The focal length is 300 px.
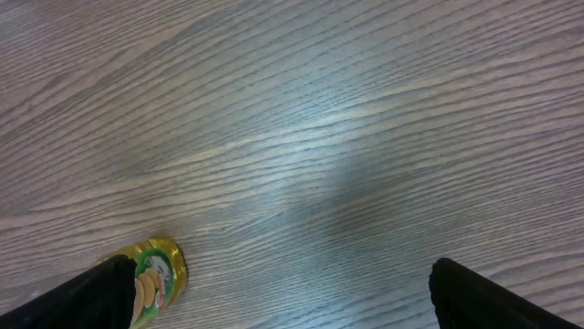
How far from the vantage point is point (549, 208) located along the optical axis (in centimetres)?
23.6

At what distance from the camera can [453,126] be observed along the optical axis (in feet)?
0.804

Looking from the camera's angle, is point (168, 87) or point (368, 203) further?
point (168, 87)

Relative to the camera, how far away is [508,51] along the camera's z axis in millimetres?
238

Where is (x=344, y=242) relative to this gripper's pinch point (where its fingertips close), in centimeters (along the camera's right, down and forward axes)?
(4.8, 3.5, 16.5)

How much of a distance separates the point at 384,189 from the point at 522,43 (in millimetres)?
161

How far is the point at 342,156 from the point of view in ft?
0.847

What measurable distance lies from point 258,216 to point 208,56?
0.154 metres

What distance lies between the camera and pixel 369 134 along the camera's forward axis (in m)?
0.255

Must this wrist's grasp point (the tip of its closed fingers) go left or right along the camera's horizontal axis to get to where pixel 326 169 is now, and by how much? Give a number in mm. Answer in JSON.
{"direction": "right", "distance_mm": 32}

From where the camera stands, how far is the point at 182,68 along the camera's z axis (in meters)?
0.277

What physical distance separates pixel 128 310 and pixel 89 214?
0.251m

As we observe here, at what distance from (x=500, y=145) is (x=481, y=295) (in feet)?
0.710

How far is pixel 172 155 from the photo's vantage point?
28.0 cm

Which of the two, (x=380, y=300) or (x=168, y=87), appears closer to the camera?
(x=380, y=300)

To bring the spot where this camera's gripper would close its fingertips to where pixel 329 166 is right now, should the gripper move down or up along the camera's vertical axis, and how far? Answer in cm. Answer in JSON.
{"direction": "up", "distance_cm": 3.2}

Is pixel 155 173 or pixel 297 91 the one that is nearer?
pixel 297 91

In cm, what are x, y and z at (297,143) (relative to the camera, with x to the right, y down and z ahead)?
(0.8, -1.7, 26.3)

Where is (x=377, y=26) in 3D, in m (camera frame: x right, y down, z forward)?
(0.075, -0.117, 0.252)

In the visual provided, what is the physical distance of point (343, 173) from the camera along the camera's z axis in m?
0.258

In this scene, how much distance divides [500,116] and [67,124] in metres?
0.399

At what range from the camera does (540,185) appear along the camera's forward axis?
23.7 cm

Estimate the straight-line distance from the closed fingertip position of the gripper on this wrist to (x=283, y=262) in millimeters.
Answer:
181

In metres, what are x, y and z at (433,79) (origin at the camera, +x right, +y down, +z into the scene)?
(0.121, -0.070, 0.247)

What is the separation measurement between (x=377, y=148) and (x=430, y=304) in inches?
5.52
